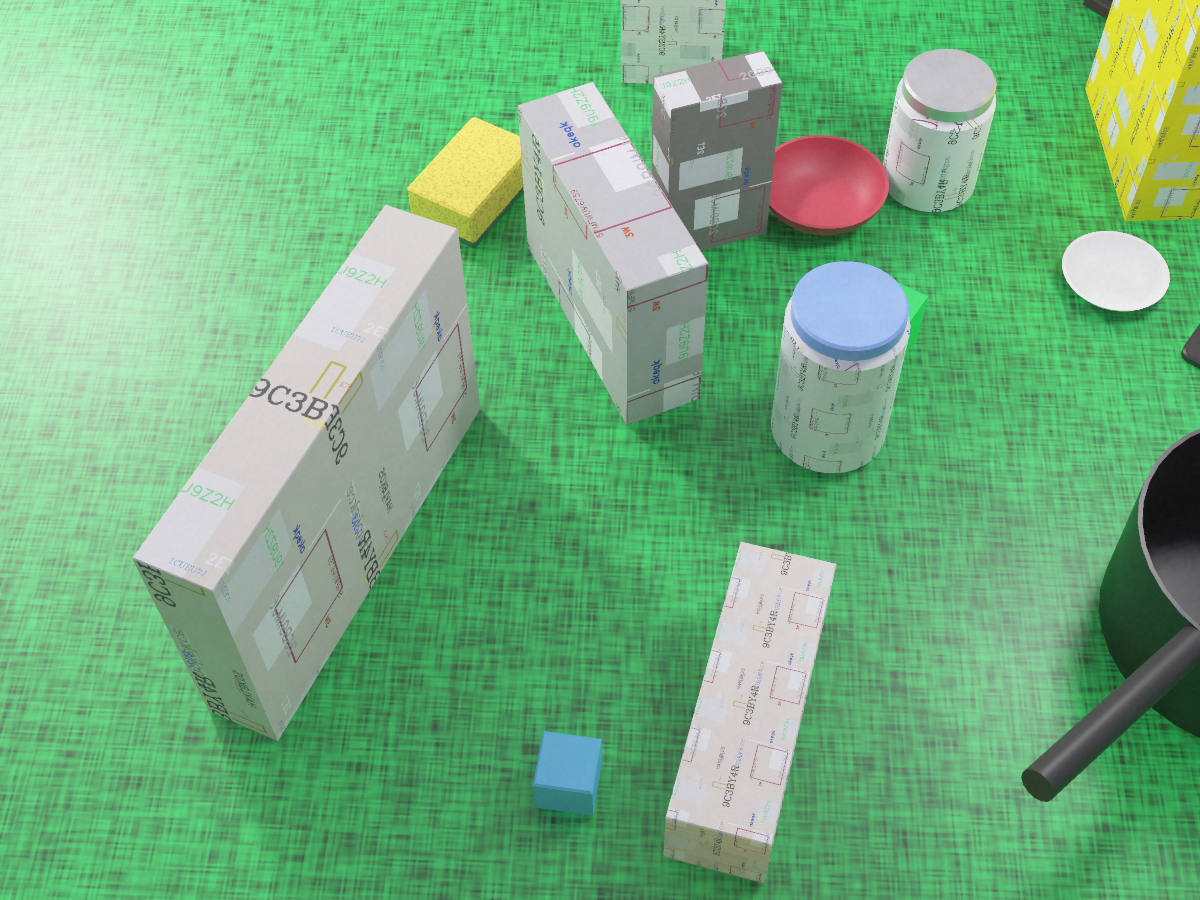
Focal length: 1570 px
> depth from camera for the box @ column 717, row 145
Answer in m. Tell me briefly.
Roughly 1.22 metres from the viewpoint.
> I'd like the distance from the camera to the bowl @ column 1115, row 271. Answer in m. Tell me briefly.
Depth: 1.30 metres.
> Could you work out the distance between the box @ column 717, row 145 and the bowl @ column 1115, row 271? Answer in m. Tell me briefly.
approx 0.35 metres
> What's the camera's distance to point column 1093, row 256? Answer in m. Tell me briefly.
Roughly 1.30 metres from the viewpoint.
